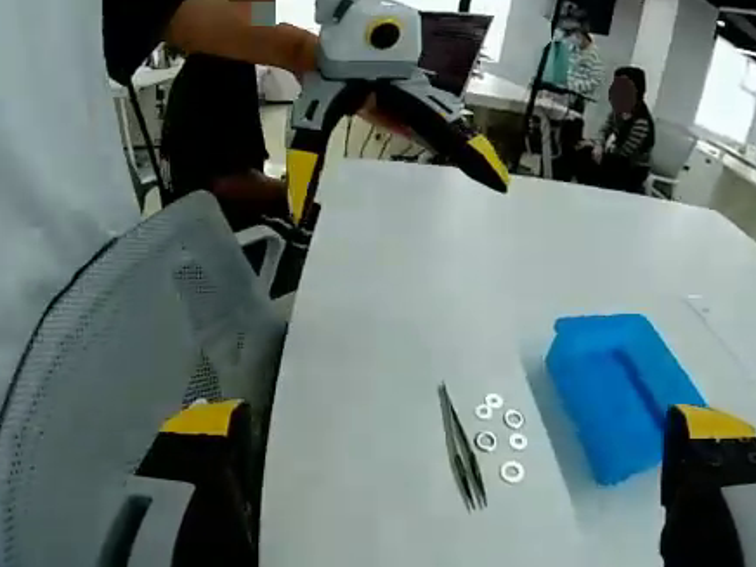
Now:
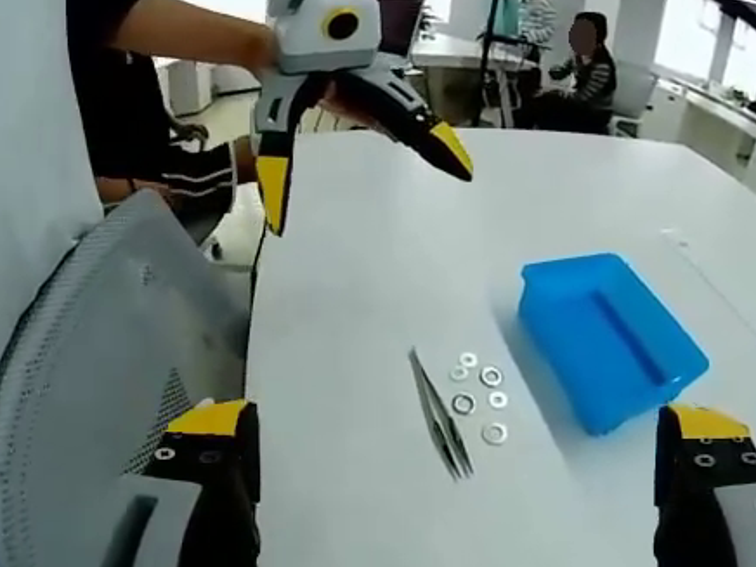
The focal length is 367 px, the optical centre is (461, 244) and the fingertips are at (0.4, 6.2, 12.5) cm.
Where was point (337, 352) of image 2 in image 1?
[368, 379]
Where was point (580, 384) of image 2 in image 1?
[596, 435]
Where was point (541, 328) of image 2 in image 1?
[565, 379]
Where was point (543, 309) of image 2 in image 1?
[569, 361]
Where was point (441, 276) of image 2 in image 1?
[474, 318]
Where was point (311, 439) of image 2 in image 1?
[335, 458]
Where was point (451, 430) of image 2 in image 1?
[471, 465]
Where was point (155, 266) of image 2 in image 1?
[198, 266]
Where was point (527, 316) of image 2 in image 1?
[554, 366]
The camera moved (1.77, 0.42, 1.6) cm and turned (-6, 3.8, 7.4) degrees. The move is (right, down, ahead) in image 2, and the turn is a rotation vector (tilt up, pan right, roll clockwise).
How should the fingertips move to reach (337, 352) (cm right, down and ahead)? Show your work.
Match in image 1: (368, 379)
Lens distortion: too large to triangulate
Depth: about 29.3 cm
Right of the camera: about -10.7 cm
Down from the camera: about 9.3 cm
From the fingertips = (right, down, depth) - fingertips = (-10.7, 9.3, 29.3) - (0.4, 6.2, 12.5) = (-11.1, 3.1, 16.8) cm
If I closed now, would that point be between the fingertips? no
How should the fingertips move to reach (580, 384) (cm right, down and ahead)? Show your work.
Match in image 1: (596, 435)
Lens distortion: too large to triangulate
Depth: about 26.2 cm
Right of the camera: about 9.3 cm
Down from the camera: about 10.9 cm
From the fingertips = (right, down, depth) - fingertips = (9.3, 10.9, 26.2) - (0.4, 6.2, 12.5) = (8.9, 4.7, 13.7) cm
If I closed now, would that point be between the fingertips? no
